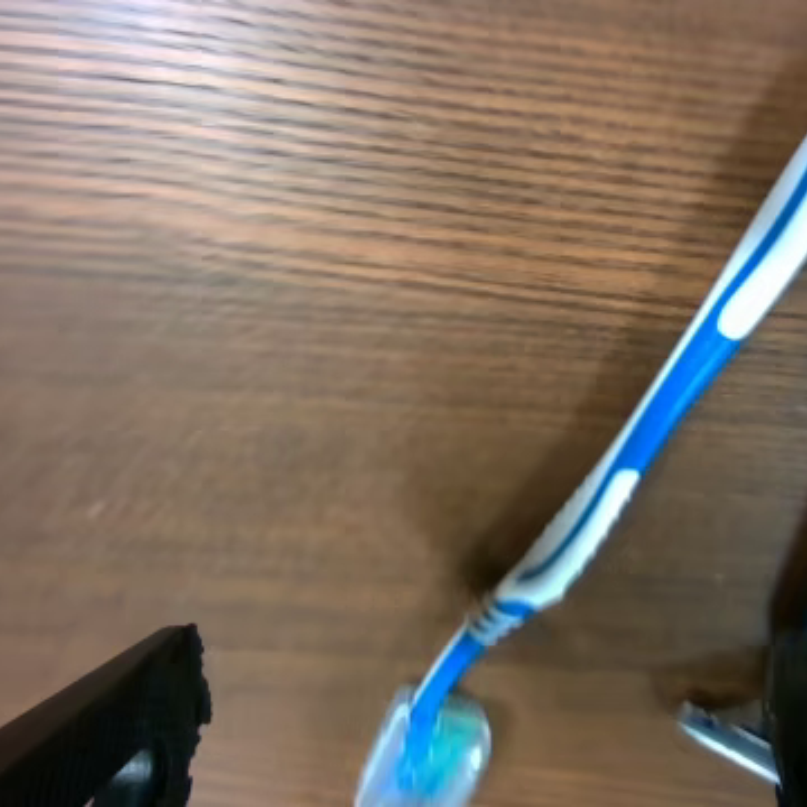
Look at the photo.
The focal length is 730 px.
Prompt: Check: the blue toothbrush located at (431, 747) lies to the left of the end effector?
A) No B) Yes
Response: B

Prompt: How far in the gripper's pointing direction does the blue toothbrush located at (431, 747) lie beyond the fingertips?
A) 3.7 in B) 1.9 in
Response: B

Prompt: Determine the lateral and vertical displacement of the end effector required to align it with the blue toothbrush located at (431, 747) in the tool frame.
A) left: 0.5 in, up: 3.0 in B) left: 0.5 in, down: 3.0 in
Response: B

